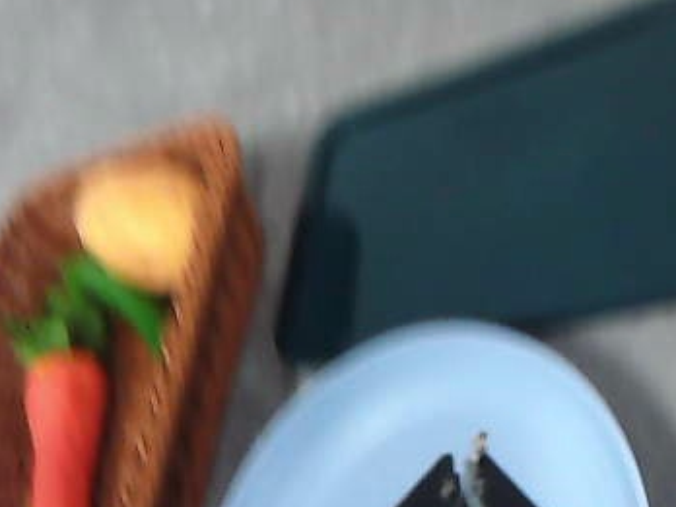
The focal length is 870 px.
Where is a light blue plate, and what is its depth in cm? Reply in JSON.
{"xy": [406, 399], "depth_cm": 36.9}
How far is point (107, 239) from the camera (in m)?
0.436
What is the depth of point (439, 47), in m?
0.466
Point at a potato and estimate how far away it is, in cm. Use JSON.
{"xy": [131, 212], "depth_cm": 43.0}
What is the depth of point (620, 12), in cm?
40.4
